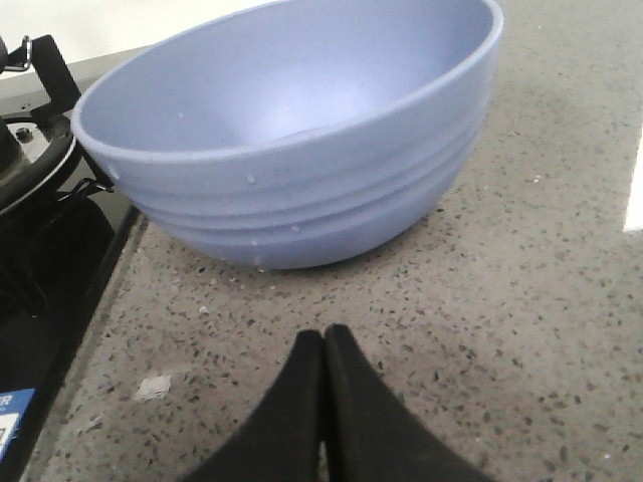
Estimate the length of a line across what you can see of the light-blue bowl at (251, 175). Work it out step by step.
True size ~ 12.3 cm
Edge pixels: (75, 134), (475, 134)
Apparent size = 475 - 75 = 400 px
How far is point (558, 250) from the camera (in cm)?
17.4
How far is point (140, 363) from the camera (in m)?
0.172
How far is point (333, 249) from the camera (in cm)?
16.0
